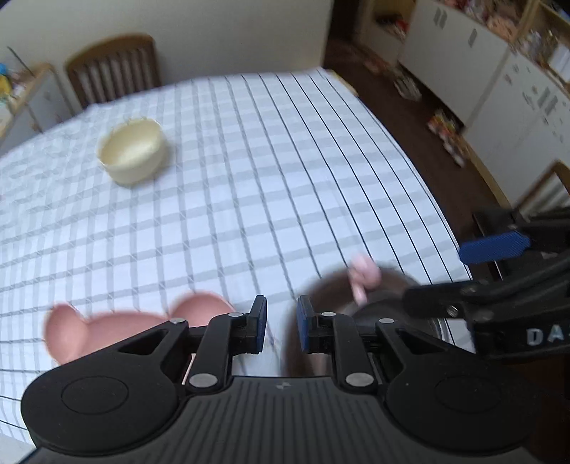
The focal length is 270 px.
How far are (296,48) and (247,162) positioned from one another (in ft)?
3.375

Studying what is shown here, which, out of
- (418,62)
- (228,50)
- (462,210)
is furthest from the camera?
(418,62)

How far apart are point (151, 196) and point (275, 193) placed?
0.187 meters

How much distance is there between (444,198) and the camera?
137.4 cm

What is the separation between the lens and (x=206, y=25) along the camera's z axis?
823 millimetres

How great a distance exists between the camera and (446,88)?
157.0 cm

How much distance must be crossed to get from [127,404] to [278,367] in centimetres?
24.9

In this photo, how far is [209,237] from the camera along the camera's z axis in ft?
1.110

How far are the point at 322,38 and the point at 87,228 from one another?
1.272 m

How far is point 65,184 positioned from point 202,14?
3.001 ft

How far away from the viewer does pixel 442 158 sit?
1561mm

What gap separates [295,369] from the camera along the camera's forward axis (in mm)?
230

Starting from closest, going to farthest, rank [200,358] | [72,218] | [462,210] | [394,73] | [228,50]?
[200,358], [72,218], [228,50], [462,210], [394,73]

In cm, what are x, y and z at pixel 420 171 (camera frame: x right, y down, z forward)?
(86.2, -41.2, 146.3)

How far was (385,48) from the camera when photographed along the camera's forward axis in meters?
2.028

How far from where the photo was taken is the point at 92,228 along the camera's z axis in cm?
33.0

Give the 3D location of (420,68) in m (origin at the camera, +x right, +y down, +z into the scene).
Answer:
(1.210, -1.477, 1.755)

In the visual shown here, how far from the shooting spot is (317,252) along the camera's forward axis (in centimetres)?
33.9

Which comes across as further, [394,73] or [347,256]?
[394,73]

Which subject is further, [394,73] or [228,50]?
[394,73]

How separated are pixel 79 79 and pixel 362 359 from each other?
1364mm

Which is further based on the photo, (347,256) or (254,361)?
(347,256)

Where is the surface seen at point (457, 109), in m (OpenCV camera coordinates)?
(1.363, -0.992, 1.560)
